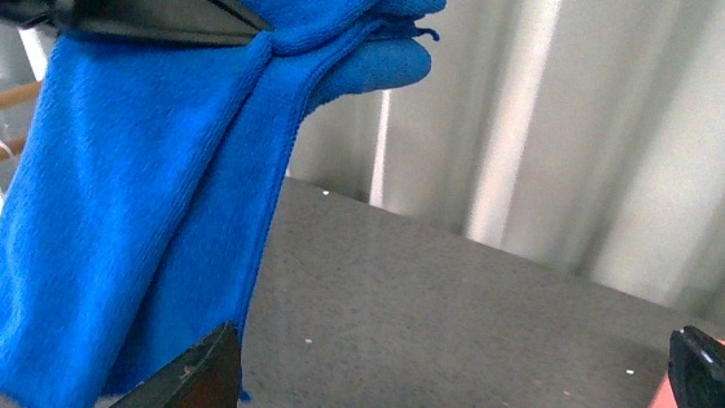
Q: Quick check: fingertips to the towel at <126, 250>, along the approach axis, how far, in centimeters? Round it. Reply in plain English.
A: Measured along the approach axis, the fingertips are short of the towel at <126, 250> by 9 centimeters.
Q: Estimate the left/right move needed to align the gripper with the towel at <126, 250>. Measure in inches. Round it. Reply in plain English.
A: The TCP must translate sideways to align with the towel at <126, 250>, by 5 inches to the left.
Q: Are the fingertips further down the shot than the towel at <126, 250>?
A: Yes.
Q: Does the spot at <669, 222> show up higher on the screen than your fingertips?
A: Yes.
